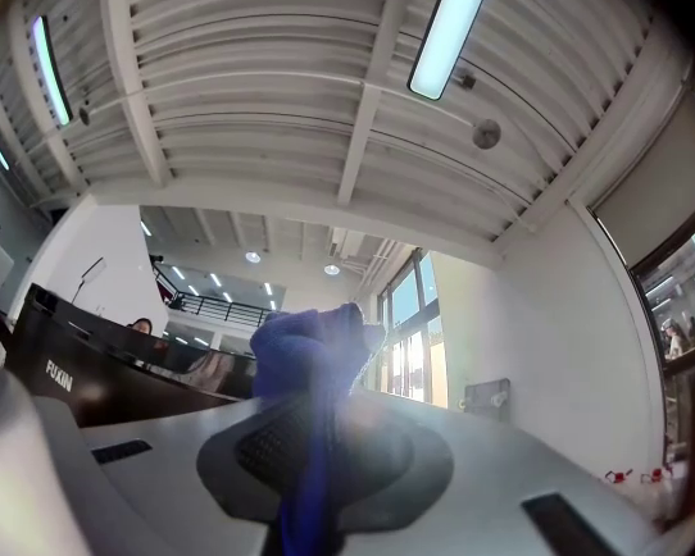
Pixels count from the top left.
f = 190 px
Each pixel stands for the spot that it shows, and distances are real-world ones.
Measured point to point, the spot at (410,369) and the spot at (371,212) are 12 feet apart.
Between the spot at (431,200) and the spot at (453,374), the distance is 7 feet.
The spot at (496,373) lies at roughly 6 feet from the camera.
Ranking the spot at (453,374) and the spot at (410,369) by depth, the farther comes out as the spot at (410,369).
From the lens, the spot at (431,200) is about 6 feet away.
